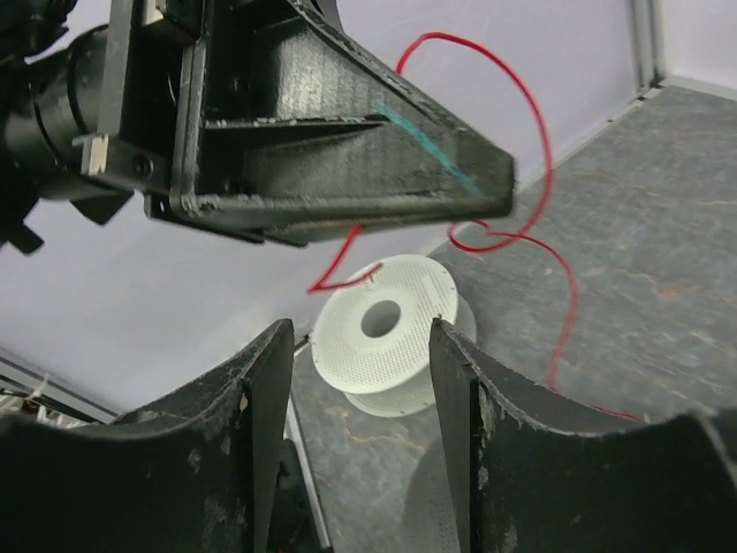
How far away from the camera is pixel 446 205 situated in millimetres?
104

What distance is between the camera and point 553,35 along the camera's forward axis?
0.625 meters

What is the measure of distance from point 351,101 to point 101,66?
0.284ft

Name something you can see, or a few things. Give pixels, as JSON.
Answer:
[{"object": "wire", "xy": [548, 161]}]

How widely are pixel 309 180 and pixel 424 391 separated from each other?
423 mm

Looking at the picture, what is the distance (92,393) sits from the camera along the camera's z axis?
2.328 feet

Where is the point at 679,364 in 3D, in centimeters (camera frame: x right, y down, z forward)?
(29.3, 8.2, 41.6)

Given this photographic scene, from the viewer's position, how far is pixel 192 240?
62.1cm

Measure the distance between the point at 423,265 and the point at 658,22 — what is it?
49.5cm

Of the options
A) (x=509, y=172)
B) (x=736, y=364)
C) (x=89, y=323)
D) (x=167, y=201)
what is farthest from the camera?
(x=89, y=323)

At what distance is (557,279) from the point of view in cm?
54.0

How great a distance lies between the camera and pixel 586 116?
72.1 centimetres

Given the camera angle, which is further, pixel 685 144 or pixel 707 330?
pixel 685 144

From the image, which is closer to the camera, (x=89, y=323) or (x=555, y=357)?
(x=555, y=357)

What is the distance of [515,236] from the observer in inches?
24.15

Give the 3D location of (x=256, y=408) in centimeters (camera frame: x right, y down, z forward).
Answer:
(-2.3, 2.8, 9.4)

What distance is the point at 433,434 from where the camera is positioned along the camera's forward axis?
49.6 cm

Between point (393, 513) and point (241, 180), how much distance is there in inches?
17.18
